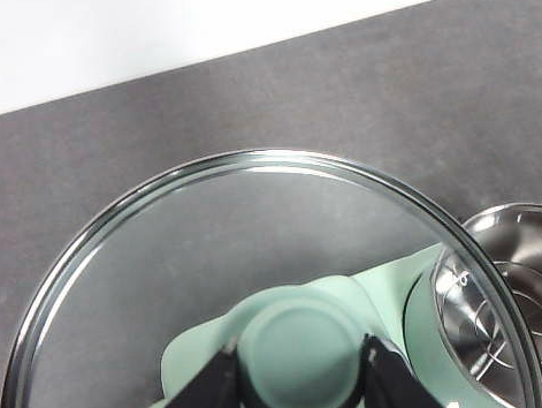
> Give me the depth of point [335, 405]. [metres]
Its depth is about 0.108 m.
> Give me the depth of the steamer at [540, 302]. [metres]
Its depth is about 0.399 m.
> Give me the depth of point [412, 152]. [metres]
Its depth is about 0.565 m.
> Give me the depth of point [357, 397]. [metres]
Its depth is about 0.109 m.
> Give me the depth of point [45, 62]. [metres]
Its depth is about 0.536 m.
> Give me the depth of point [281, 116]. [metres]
Its depth is about 0.583 m.
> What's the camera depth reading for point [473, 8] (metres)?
Roughly 0.675 m from the viewpoint.
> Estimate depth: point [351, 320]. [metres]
The camera is 0.117 m from point [351, 320].
